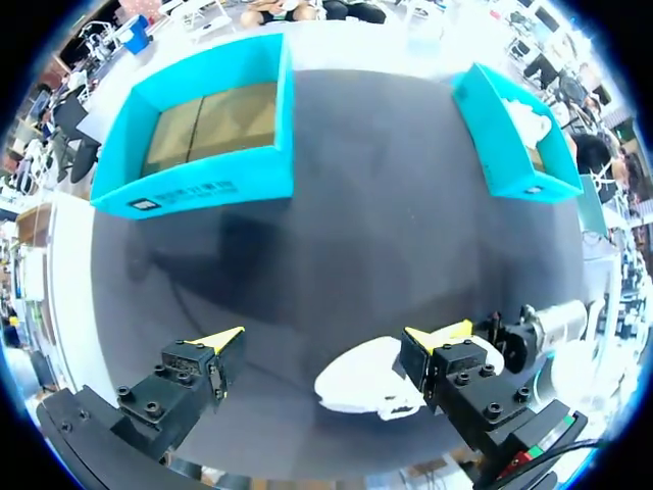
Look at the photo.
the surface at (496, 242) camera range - 348 millimeters.
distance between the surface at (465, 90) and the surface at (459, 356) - 572 millimeters.
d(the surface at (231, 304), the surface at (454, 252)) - 399 millimeters.
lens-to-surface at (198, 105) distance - 352 millimeters.
